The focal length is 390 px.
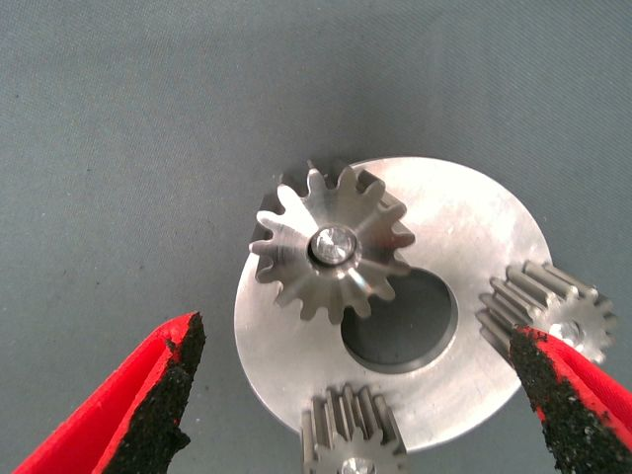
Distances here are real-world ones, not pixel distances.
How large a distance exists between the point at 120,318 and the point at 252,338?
55 millimetres

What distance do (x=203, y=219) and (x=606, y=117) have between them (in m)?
0.168

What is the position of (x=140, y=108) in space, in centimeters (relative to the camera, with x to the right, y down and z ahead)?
(-6.5, -4.8, 13.7)

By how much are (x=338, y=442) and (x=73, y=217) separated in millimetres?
132

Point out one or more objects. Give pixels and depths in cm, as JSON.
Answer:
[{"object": "larger gear", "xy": [334, 247], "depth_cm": 12.3}]

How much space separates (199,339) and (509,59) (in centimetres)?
14.7

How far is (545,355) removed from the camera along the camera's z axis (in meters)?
0.085

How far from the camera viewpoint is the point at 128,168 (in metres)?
0.142

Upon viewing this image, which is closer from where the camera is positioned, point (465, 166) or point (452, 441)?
point (465, 166)

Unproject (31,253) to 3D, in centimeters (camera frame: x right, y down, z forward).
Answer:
(-11.3, 0.4, 14.8)

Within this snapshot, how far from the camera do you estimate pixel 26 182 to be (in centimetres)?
14.0

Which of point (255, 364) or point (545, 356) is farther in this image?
point (255, 364)

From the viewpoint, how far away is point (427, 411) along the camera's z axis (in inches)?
6.96

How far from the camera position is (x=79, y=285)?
6.03 inches

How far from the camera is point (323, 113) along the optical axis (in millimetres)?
144

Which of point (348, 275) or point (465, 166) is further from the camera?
point (465, 166)

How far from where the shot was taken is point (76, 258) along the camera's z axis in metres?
0.150

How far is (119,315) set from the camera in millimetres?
158
